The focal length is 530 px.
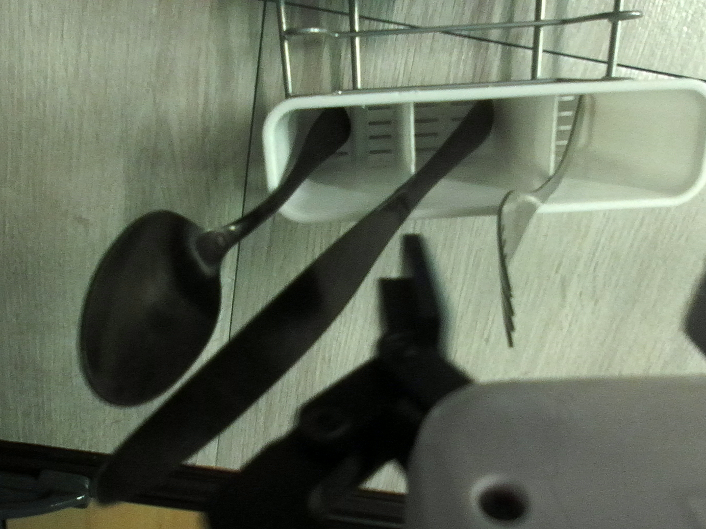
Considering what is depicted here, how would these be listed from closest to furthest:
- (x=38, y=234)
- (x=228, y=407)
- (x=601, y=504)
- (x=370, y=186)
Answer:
(x=601, y=504) < (x=228, y=407) < (x=370, y=186) < (x=38, y=234)

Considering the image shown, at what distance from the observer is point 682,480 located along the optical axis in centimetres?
6.6

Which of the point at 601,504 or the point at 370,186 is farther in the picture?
the point at 370,186

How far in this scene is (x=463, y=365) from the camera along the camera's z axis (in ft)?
1.09

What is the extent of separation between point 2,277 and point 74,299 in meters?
0.04

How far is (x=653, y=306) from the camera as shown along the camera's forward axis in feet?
1.05

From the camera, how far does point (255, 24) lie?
0.26 meters

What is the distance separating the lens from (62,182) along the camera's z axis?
288mm

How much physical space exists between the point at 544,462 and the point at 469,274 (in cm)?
24.6

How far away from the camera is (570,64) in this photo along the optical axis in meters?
0.27

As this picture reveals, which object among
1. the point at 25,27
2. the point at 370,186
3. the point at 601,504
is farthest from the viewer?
the point at 25,27

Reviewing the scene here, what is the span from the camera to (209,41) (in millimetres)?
264

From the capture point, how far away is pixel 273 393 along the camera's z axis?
0.34m

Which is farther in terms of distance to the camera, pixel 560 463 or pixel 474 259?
pixel 474 259

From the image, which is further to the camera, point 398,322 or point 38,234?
point 38,234

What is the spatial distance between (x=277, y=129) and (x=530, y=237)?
0.18m

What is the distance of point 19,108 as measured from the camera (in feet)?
0.90

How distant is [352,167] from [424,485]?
0.728 feet

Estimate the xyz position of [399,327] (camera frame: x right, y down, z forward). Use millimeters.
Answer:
(10, 14, 118)

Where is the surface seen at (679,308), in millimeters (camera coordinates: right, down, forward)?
(198, 27, 322)

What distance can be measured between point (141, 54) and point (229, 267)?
0.12 meters

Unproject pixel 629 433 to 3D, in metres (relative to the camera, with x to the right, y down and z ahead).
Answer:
(0.038, 0.023, 0.073)

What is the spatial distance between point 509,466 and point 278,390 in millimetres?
281
